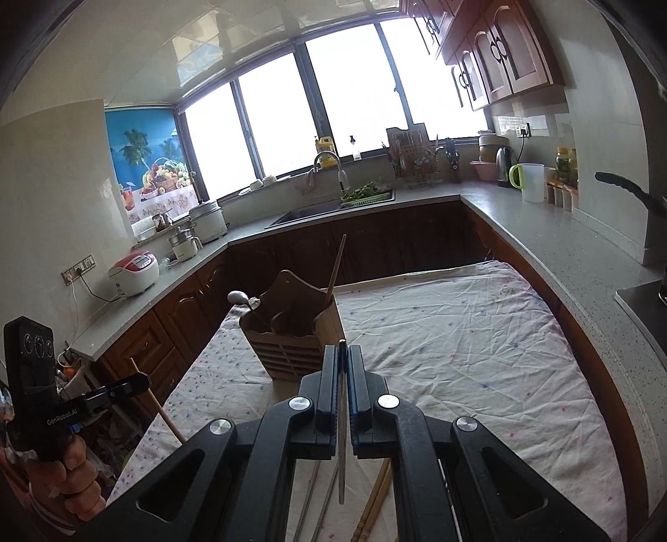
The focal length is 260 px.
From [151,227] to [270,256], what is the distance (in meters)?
1.001

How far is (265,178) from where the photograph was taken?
1916mm

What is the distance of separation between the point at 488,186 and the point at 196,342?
181.8 cm

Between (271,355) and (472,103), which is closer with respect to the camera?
(271,355)

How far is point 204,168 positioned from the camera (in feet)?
6.799

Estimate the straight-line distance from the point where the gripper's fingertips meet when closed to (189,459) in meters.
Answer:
0.090

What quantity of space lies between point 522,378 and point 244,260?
1596mm

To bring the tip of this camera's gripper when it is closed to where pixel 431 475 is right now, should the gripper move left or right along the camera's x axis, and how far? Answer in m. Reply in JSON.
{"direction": "right", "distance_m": 0.021}

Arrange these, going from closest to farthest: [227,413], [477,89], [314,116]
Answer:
[227,413] → [477,89] → [314,116]

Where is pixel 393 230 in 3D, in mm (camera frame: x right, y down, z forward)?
(283, -289, 1304)

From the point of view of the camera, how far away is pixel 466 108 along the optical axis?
48.45 inches

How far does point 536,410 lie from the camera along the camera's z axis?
235mm

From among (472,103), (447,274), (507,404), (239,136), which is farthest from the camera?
(239,136)

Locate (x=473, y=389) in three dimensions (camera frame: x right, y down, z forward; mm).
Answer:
(191, 148, 309)

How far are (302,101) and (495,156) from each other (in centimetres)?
150.0

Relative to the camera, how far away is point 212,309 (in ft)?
4.476

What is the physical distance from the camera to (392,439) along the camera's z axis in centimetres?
6.6

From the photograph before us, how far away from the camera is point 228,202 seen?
203.2 cm

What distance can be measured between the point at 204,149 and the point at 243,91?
68.3cm

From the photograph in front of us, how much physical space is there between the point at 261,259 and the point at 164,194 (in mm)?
1172

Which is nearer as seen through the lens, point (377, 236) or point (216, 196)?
point (377, 236)

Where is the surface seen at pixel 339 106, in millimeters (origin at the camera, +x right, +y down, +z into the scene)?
(-1, -1390, 1632)

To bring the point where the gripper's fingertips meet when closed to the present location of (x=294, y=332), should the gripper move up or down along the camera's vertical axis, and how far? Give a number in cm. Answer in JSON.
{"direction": "down", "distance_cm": 3.2}

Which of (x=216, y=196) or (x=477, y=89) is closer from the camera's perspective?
(x=477, y=89)

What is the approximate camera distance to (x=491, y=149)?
1164 millimetres

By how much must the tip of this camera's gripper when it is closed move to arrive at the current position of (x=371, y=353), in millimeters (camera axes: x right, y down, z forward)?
(55, 82, 311)

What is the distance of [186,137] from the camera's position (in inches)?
73.54
